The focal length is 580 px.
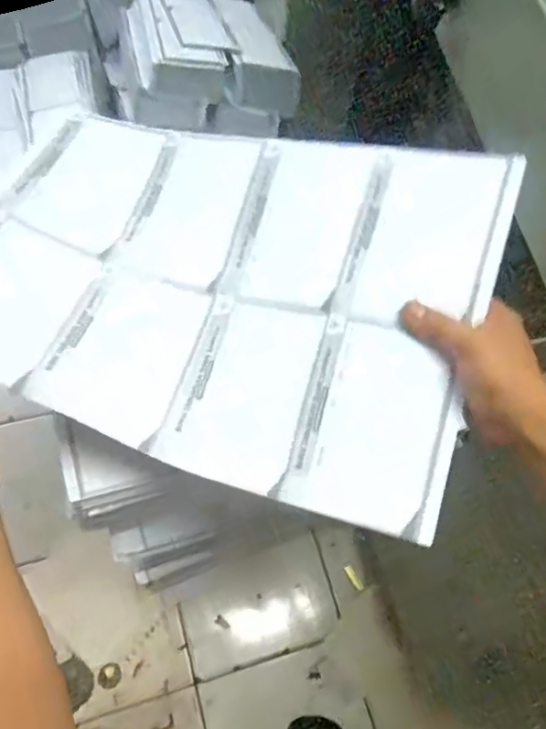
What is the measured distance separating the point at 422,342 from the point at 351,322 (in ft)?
0.188

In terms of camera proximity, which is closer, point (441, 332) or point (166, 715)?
point (441, 332)

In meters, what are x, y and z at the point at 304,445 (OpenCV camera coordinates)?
(0.025, 0.064, 0.451)

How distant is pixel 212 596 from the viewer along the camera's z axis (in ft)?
3.649

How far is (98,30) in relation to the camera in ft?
3.539

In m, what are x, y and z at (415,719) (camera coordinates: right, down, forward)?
(0.267, 0.662, 1.048)

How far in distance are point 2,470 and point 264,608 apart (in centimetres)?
55.6

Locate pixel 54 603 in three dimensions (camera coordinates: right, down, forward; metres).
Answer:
(-0.400, 0.438, 1.054)

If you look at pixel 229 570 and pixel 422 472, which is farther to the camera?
pixel 229 570

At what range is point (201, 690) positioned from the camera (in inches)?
41.00

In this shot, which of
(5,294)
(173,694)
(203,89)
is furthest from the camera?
(173,694)

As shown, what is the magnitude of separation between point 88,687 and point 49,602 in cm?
16.4

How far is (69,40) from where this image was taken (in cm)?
106.2

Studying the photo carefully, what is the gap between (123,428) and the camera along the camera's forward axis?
0.457 metres

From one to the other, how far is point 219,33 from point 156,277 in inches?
25.61

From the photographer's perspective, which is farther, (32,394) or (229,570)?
(229,570)

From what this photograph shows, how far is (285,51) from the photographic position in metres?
1.020

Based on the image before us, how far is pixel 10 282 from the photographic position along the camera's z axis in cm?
47.7

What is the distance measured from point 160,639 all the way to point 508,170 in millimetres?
990

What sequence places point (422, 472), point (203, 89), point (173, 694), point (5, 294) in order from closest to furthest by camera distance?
point (422, 472)
point (5, 294)
point (203, 89)
point (173, 694)

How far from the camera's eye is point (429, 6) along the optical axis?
24.42 inches

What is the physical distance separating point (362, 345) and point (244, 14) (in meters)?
0.890

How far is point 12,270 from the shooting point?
0.481 metres
